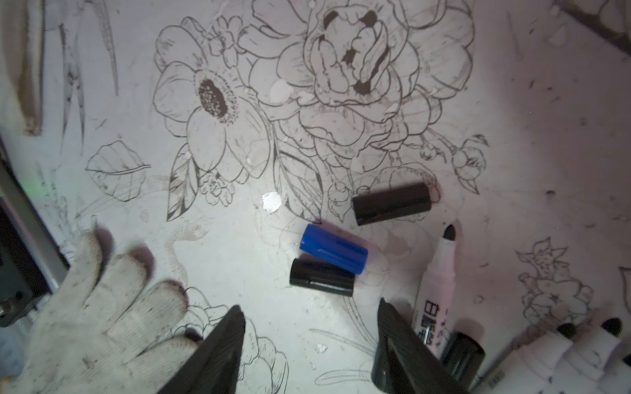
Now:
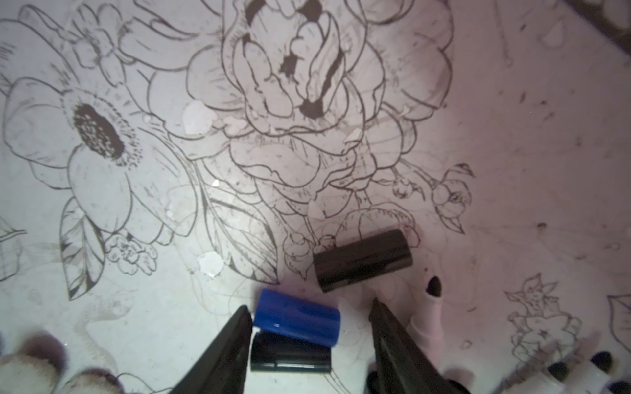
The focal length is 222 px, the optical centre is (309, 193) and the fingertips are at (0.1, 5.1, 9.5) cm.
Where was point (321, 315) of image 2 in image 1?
[352, 248]
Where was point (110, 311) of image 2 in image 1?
[193, 233]
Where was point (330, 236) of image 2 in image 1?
[366, 187]
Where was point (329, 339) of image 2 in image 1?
[355, 267]
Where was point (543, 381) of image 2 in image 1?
[551, 338]
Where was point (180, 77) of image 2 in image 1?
[273, 63]
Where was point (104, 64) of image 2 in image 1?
[226, 53]
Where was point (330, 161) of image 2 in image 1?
[371, 127]
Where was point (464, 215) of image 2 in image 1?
[480, 178]
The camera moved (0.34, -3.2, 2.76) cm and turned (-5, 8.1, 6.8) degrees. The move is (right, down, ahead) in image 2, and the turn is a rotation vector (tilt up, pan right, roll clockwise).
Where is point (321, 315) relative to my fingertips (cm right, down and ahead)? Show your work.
In image 1: (352, 248)
Lens distortion: small
Without the rotation = (352, 248) rotated by (5, -8.1, -6.8) degrees = (325, 224)
Disparity in y = 224 - 315 = -91 px
Pixels from centre = 224 - 193 = 31 px
Depth = (focal length * move down - pixels from centre * move ahead) / disparity = (222 * (-3.2) - 31 * 2.76) / (-91) = (-710.4 - 85.56) / (-91) = -795.96 / (-91) = 8.7 cm
Right of the camera ~ 0.5 cm
Down from the camera ~ 4.5 cm
Offset = (right, down, depth) - fingertips = (0.5, 4.5, 8.7) - (0.1, 5.1, 9.5) = (0.4, -0.6, -0.8) cm
Would closing now pinch that exact spot? yes
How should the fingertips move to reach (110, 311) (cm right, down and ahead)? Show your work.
In image 1: (193, 233)
Lens distortion: small
Without the rotation = (193, 233) rotated by (5, -8.1, -6.8) degrees = (157, 232)
Disparity in y = 232 - 311 = -79 px
Pixels from centre = 232 - 193 = 39 px
Depth = (focal length * move down - pixels from centre * move ahead) / disparity = (222 * (-3.2) - 39 * 2.76) / (-79) = (-710.4 - 107.64) / (-79) = -818.04 / (-79) = 10.4 cm
Right of the camera ~ -9.3 cm
Down from the camera ~ 5.2 cm
Offset = (right, down, depth) - fingertips = (-9.3, 5.2, 10.4) - (0.1, 5.1, 9.5) = (-9.4, 0.1, 0.9) cm
Would closing now pinch that exact spot? no
